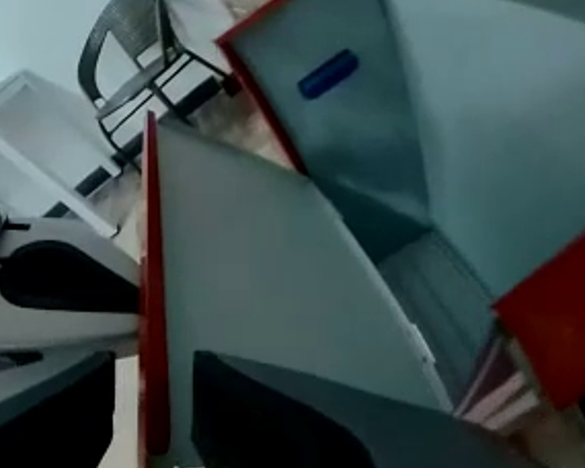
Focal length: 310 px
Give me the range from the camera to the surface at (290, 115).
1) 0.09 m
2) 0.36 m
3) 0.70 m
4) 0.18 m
2) 0.36 m
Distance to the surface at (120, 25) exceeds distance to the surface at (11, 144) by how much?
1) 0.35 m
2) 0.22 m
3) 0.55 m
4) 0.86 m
2) 0.22 m
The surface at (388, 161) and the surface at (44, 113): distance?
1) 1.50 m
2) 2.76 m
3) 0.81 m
1) 1.50 m
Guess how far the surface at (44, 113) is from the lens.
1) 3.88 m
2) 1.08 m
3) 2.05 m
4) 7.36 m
2) 1.08 m
